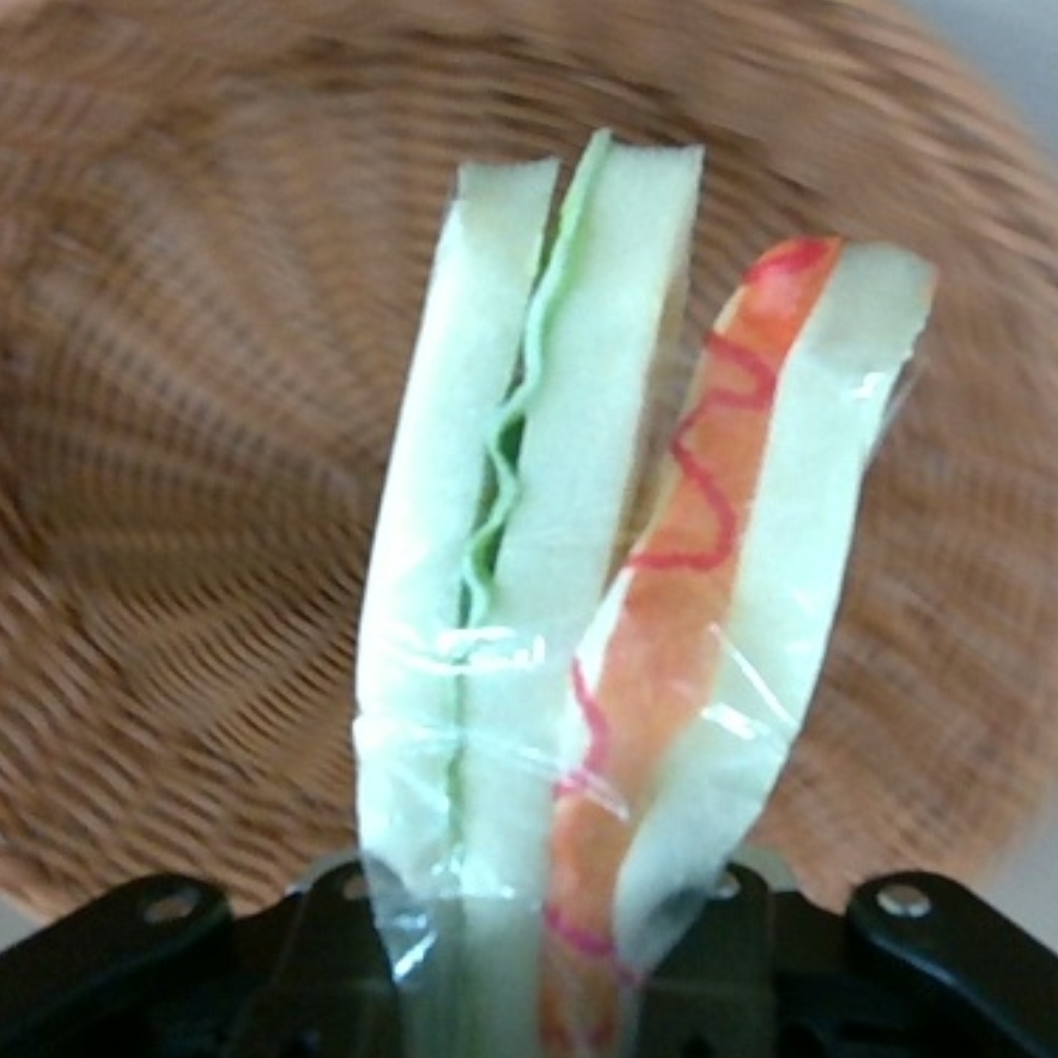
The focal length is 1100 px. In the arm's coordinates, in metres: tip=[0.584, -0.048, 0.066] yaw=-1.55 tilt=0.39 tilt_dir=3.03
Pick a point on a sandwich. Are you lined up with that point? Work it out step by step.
Sandwich: pixel (585, 489)
Going straight down, the gripper lands at: (597, 566)
Gap right in the picture ~ 0.009 m
Gap up in the picture ~ 0.073 m
Picture right, in the arm's axes = (cos(yaw), sin(yaw)) = (cos(-1.55), sin(-1.55)) = (0.021, -1.000)
Picture up, in the arm's axes = (-sin(yaw), cos(yaw)) = (1.000, 0.021)
Move = gap right * picture right + gap up * picture up = 0.009 * (0.021, -1.000) + 0.073 * (1.000, 0.021) = (0.073, -0.007) m
New position = tip + move = (0.584, -0.048) + (0.073, -0.007) = (0.657, -0.055) m
Distance to move = sqrt(0.073**2 + (-0.007)**2) = 0.073 m
Lined up (within 0.02 m)? 0.073 >= 0.02, so no
